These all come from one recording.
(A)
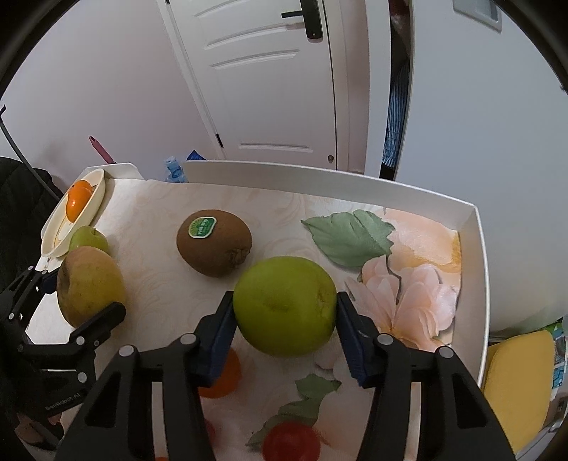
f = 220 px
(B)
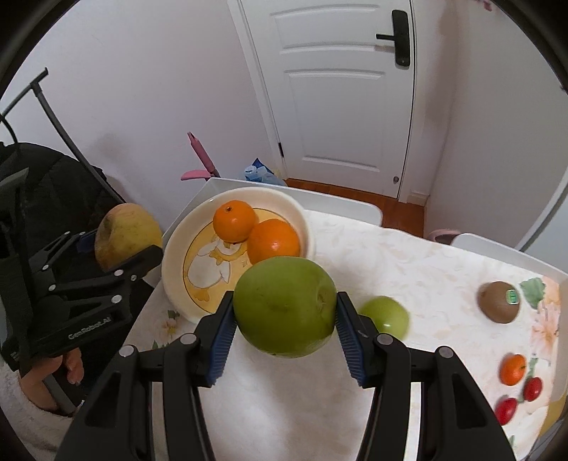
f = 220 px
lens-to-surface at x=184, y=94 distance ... 63.7 centimetres
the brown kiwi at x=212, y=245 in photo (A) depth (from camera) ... 13.3 centimetres
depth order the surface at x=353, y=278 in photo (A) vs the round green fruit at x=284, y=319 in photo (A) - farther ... the surface at x=353, y=278 in photo (A)
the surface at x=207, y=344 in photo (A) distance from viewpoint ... 7.5 centimetres
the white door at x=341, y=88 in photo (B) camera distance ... 81.6 centimetres
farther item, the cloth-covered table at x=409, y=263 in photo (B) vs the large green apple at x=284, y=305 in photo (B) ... the cloth-covered table
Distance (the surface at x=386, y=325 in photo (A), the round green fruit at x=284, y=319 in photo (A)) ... 7.2 centimetres
